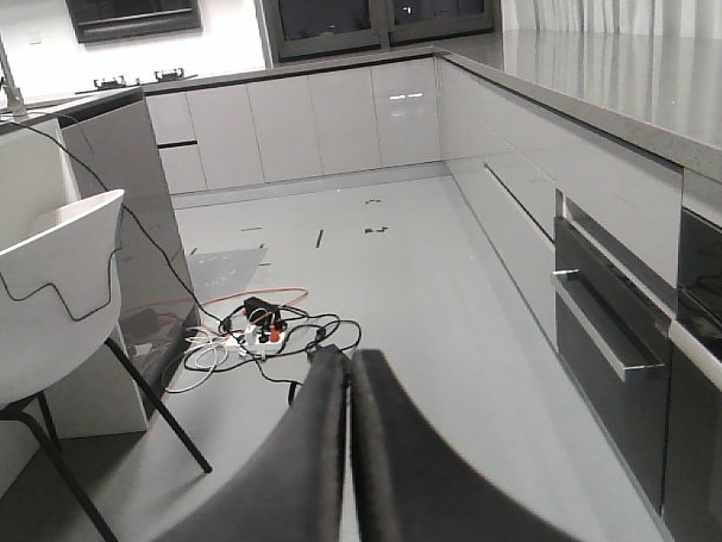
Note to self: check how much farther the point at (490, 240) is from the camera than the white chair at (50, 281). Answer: Approximately 5.0 ft
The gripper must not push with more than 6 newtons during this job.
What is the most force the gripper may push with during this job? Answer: The gripper may push with at most 6 newtons.
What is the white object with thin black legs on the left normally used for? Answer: It is a chair, normally used for sitting on.
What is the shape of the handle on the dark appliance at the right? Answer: The handle is a long, straight bar.
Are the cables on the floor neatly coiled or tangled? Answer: The cables are lying in a loose tangle.
